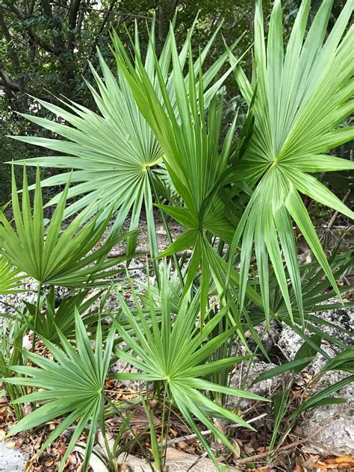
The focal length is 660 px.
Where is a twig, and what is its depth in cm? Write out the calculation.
Location: (209, 431)
Endpoints: (166, 443), (266, 415)
Size in pixels = √((266 − 166)² + (443 − 415)²) = 104 px
Actual size ≈ 27.0 cm
Depth = focal length × actual size / size in pixels = 660 × 27.0 / 104 = 171.3 cm
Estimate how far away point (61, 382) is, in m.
1.521
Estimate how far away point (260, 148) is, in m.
1.492
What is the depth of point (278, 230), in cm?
136.8
